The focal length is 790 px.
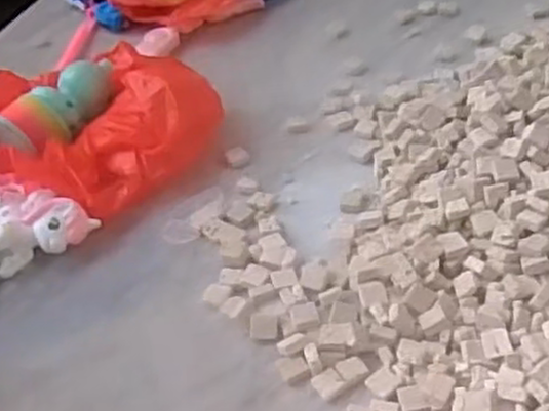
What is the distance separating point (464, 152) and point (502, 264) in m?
0.103

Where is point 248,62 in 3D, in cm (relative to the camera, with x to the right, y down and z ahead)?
(-2.3, -12.6, 70.9)

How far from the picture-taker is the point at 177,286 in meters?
0.516

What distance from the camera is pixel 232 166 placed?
604mm

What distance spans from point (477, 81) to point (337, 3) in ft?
0.693

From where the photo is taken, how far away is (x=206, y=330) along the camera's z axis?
0.486m

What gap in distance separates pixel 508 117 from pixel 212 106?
216 millimetres

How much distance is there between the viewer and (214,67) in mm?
703

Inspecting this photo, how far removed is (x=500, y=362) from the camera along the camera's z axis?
0.426 metres

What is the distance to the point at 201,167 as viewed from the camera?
0.602 metres

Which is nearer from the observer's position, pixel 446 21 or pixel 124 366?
pixel 124 366

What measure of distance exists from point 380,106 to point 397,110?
0.050 feet

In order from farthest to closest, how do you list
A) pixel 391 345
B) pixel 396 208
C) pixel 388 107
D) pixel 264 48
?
pixel 264 48 → pixel 388 107 → pixel 396 208 → pixel 391 345

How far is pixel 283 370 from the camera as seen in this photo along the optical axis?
45.6 centimetres

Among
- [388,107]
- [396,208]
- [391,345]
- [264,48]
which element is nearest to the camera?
[391,345]

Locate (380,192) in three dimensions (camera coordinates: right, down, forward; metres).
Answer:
(0.074, -0.009, 0.554)

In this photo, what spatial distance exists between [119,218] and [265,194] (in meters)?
0.105

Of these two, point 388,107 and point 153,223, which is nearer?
point 153,223

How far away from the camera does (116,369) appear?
477 mm

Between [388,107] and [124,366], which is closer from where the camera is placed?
[124,366]

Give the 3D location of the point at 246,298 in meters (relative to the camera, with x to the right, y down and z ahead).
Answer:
(-0.017, 0.059, 0.493)

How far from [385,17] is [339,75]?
0.095m

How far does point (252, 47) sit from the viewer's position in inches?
28.47
